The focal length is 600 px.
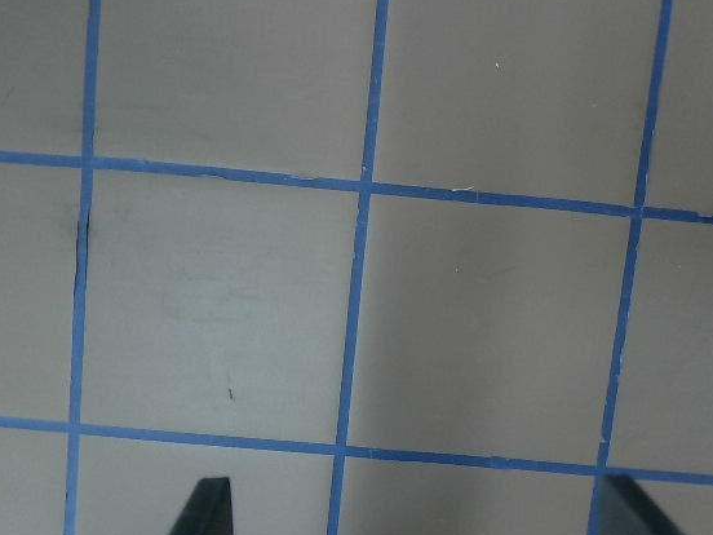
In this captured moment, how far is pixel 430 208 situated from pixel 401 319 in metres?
0.102

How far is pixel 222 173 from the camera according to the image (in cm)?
51.9

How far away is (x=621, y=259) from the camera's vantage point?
1.725 ft

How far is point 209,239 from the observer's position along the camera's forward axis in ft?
1.722

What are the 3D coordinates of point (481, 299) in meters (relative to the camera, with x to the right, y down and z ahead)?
(0.111, 0.028, 0.529)

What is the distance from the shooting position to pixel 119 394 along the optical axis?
0.538 meters

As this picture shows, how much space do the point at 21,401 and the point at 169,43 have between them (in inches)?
13.47

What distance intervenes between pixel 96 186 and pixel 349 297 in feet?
0.785

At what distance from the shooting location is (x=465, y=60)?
1.673 ft

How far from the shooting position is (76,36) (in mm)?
508

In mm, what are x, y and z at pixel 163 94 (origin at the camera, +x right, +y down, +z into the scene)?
(-165, -147, 513)

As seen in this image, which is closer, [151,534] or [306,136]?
[306,136]

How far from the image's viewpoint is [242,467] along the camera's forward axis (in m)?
0.545

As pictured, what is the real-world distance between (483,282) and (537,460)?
0.568ft

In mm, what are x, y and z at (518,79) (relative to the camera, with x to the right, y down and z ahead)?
(139, -161, 511)

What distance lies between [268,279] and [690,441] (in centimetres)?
41.2

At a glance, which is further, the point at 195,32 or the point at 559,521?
the point at 559,521

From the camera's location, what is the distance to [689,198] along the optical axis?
0.521 metres

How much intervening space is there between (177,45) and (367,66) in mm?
162

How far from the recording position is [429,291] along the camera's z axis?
0.529m
